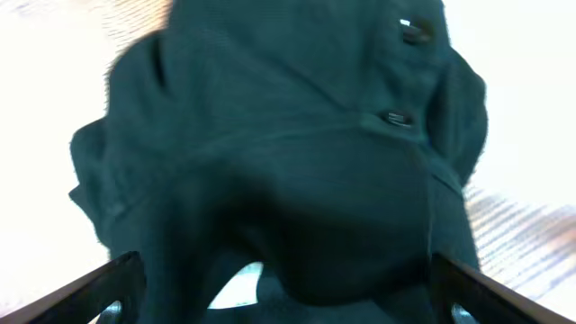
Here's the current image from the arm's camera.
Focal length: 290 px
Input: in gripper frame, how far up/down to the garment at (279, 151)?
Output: 3 cm up.
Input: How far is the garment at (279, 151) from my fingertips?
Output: About 4 cm.
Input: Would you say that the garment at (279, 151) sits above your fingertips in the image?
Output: Yes.
